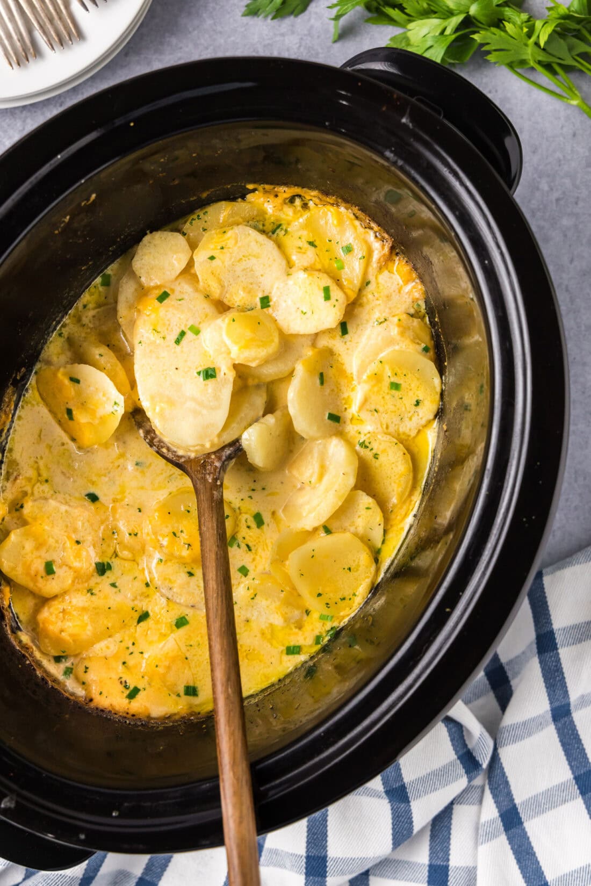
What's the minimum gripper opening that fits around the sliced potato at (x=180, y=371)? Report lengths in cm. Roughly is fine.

4

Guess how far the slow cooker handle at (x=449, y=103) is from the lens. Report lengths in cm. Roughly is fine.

55

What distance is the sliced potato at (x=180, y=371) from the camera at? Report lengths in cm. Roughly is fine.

58

